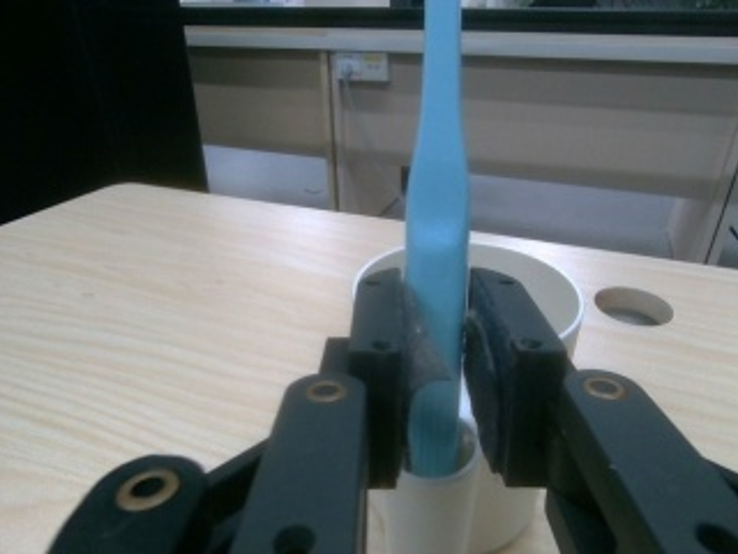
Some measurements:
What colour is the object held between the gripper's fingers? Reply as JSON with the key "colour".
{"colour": "blue"}

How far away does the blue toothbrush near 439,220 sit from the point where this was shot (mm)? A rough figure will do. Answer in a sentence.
In this image, the depth of the blue toothbrush near 439,220 is roughly 91 mm.

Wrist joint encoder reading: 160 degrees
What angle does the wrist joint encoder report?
160 degrees

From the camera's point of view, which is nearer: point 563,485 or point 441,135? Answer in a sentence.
Measured from the camera, the closer of point 563,485 and point 441,135 is point 563,485.

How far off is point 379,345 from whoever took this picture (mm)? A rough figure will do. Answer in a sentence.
Seen from the camera, point 379,345 lies at a depth of 77 mm.

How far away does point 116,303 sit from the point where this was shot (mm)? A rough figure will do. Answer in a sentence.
Looking through the camera, point 116,303 is about 351 mm away.

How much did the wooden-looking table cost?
Can't tell from the photo.

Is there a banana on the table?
No, there isn't.

